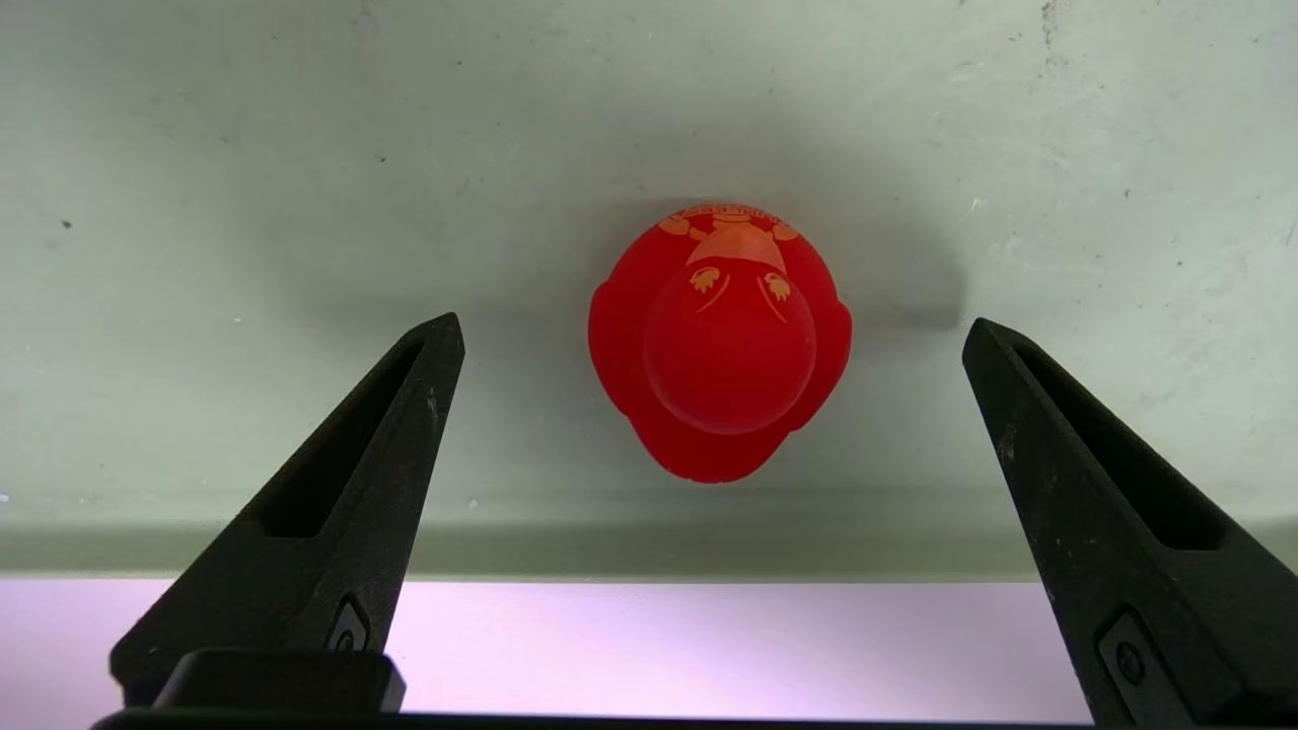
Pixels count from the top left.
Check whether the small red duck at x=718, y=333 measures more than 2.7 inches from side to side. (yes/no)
No.

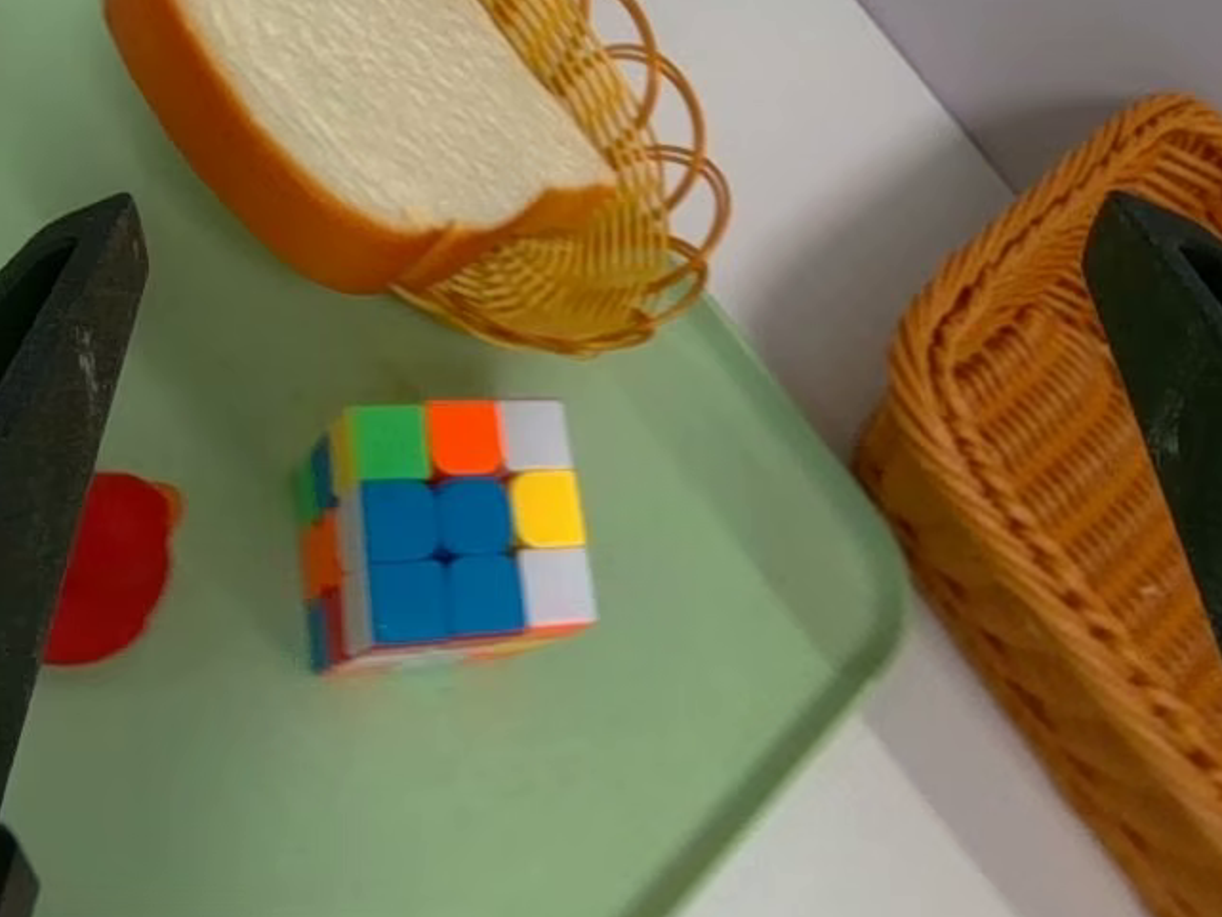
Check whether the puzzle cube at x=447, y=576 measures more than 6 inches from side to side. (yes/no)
No.

